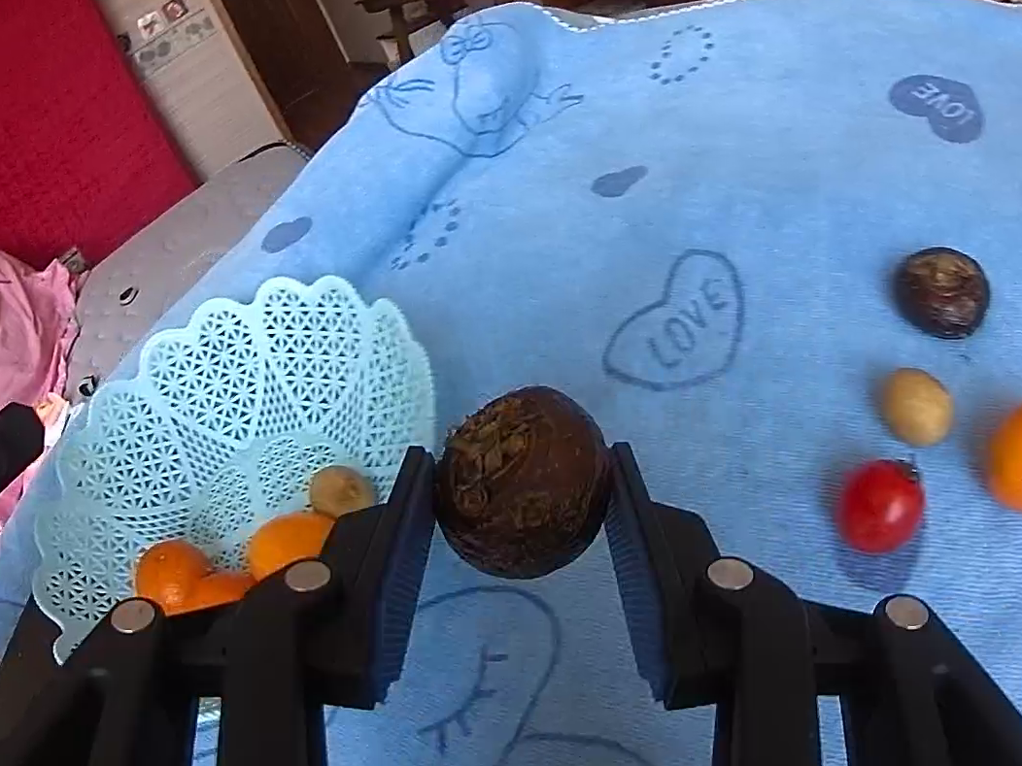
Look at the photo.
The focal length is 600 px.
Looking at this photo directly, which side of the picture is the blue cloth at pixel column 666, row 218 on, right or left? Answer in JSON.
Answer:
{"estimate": "right"}
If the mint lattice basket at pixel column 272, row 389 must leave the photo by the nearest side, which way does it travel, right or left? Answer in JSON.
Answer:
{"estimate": "left"}
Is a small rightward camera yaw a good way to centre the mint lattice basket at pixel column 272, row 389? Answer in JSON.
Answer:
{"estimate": "no"}
